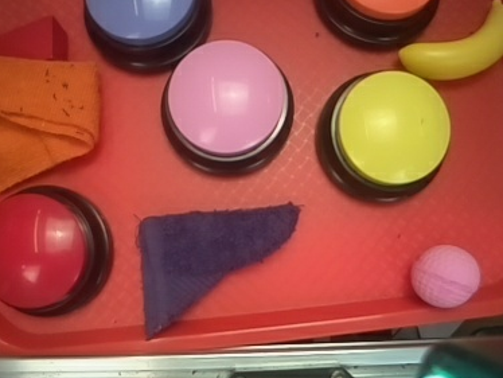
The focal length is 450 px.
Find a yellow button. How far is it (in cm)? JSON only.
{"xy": [393, 127], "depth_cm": 26.4}
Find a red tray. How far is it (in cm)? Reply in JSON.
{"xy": [339, 277], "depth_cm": 30.5}
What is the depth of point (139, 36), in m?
0.273
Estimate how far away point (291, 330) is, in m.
0.289
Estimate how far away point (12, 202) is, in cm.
26.6
